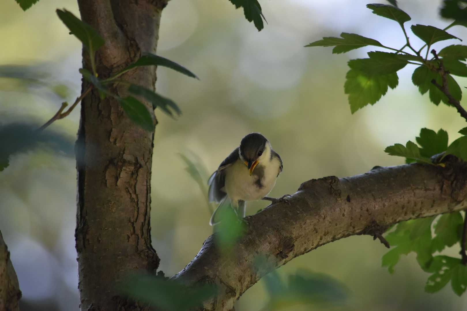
the serrated leaf at pixel 345,42 depth from viewpoint: 51 centimeters
the serrated leaf at pixel 345,42 major axis length: 6 centimeters
